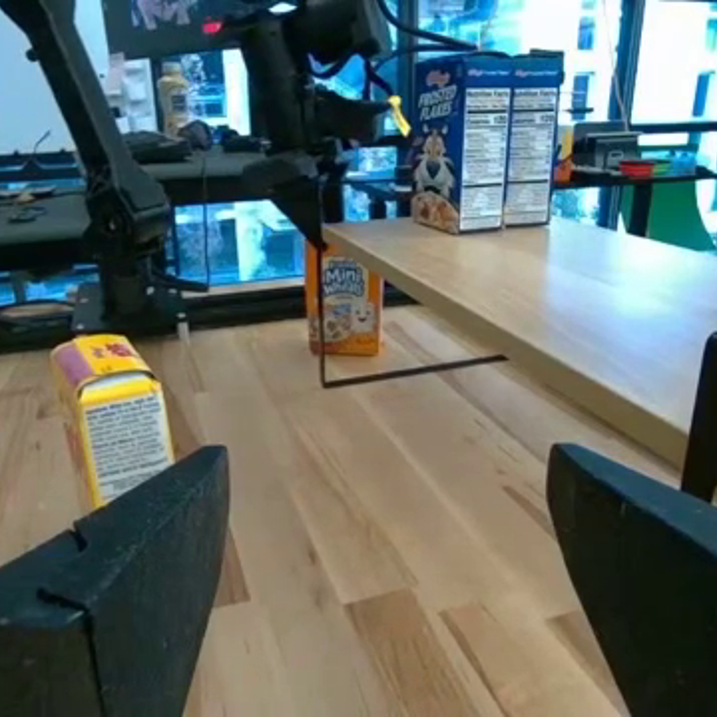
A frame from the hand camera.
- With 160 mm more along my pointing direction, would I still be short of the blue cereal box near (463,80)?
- yes
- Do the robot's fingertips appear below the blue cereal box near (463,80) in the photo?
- Yes.
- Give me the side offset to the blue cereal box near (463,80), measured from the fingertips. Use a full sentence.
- The TCP must translate sideways to align with the blue cereal box near (463,80), by 3.0 in to the right.
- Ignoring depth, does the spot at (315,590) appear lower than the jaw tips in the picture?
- Yes.
